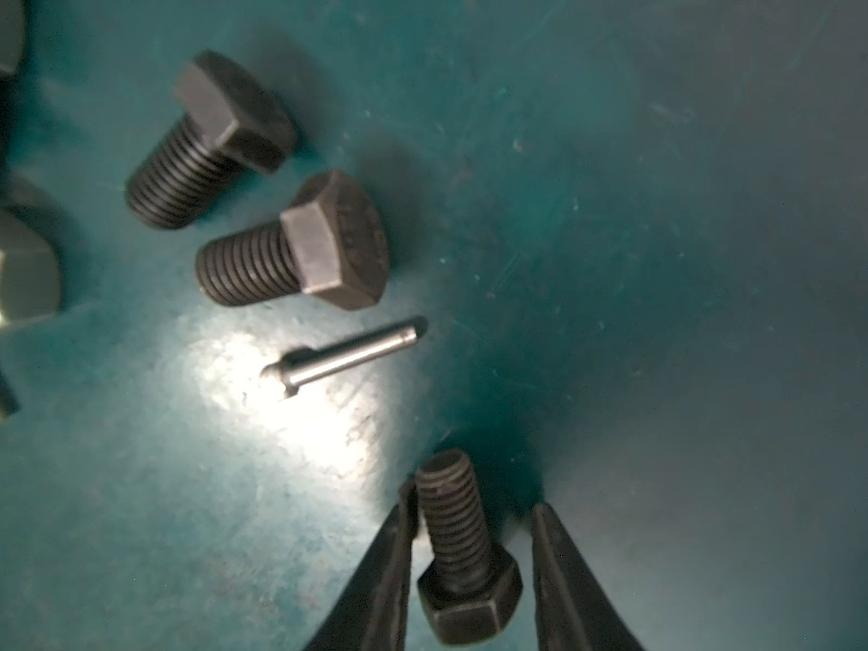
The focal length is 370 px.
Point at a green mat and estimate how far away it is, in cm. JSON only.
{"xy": [724, 284], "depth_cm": 8.2}
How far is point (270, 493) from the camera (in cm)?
9.4
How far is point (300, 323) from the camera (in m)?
0.084
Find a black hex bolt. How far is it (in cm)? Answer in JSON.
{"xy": [462, 561], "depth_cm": 7.7}
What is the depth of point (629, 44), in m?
0.072
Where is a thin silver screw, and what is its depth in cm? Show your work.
Location: (343, 353)
Endpoints: (276, 381), (412, 324)
Size in the image = √((412 − 276)² + (381 − 324)²) = 147 px
Real size ≈ 3.2 cm
Depth = focal length × real size / size in the image = 370 × 3.2 / 147 = 8.1 cm
